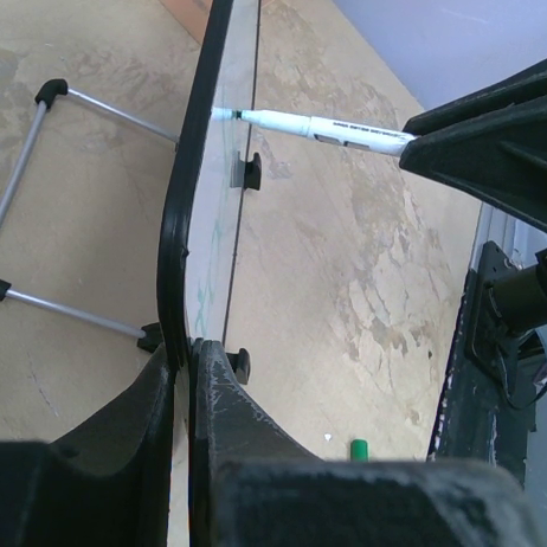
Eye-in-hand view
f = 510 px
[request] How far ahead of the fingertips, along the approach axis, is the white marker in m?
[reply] 0.105 m
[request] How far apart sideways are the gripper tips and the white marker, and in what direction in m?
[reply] right 0.054 m
